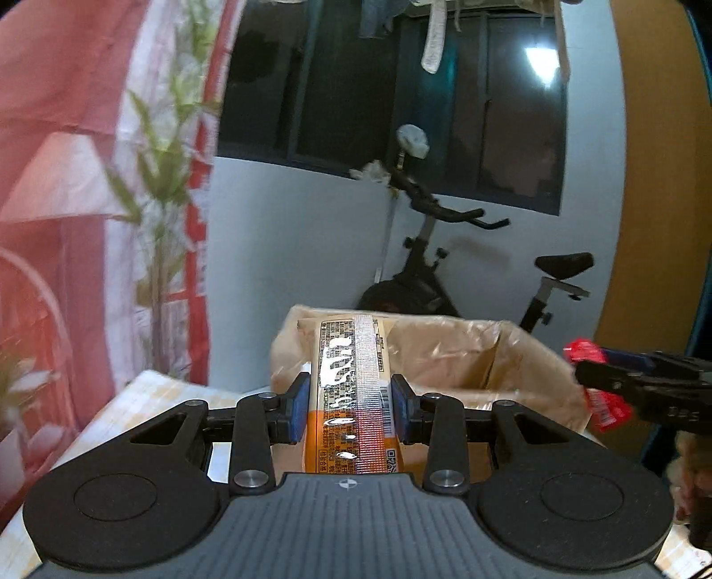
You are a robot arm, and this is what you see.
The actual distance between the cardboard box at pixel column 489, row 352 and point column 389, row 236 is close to 1.48 meters.
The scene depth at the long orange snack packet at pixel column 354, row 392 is 0.13 meters.
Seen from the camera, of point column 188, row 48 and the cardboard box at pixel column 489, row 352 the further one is point column 188, row 48.
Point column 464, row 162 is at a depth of 1.64 meters.
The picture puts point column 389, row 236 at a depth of 1.83 meters.
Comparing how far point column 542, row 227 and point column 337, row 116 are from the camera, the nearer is point column 542, row 227.
